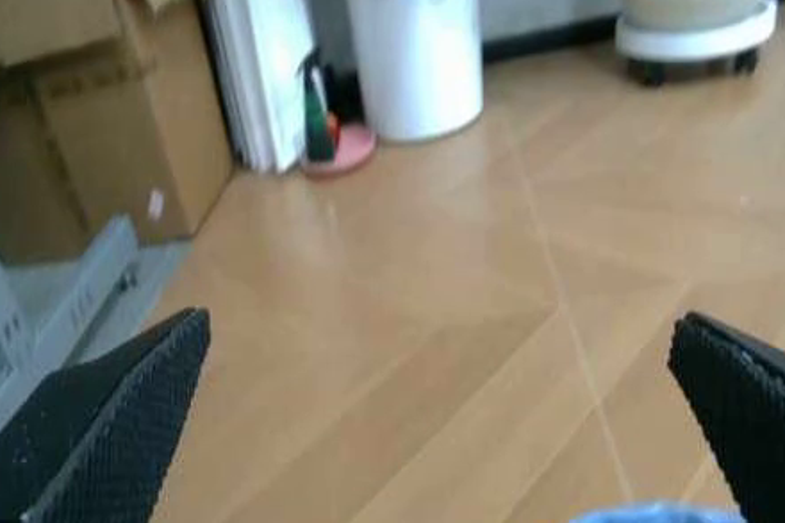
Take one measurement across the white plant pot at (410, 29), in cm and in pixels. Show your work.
True size ≈ 34.3 cm
Endpoints: (354, 39), (479, 18)
Size in the image = √((479 − 354)² + (39 − 18)²) = 127 px
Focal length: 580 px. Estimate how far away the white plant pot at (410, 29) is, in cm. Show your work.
Distance from the camera = focal length × true size / size in the image = 580 × 34.3 / 127 = 156.6 cm
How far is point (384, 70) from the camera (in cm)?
155.8
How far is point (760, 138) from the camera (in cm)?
126.3
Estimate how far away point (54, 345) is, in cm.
100.2
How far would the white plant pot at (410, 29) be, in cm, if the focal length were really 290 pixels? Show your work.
Distance from the camera = focal length × true size / size in the image = 290 × 34.3 / 127 = 78.3 cm
